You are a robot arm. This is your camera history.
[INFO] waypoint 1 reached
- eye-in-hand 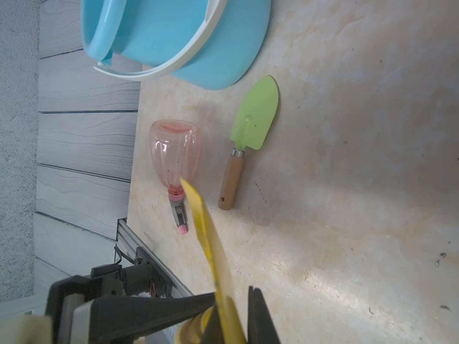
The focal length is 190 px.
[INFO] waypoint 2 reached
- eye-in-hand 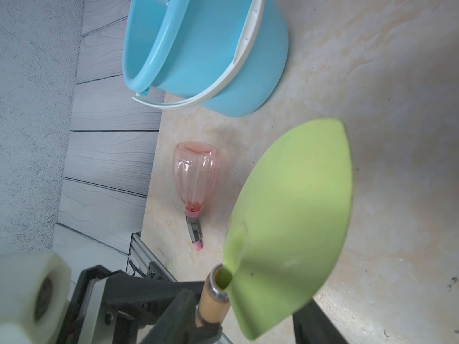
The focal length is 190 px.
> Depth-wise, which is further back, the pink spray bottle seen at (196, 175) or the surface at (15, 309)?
pink spray bottle seen at (196, 175)
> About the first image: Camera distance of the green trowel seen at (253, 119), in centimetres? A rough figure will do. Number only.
27
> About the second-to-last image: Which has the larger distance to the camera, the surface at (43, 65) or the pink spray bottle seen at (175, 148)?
surface at (43, 65)
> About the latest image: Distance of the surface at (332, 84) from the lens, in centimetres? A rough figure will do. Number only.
24
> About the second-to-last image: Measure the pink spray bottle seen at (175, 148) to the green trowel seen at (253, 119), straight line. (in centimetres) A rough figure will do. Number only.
13
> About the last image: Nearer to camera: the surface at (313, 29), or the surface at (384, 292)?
surface at (384, 292)
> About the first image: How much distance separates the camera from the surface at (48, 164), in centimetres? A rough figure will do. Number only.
55
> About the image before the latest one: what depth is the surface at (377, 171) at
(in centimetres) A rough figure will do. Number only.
17
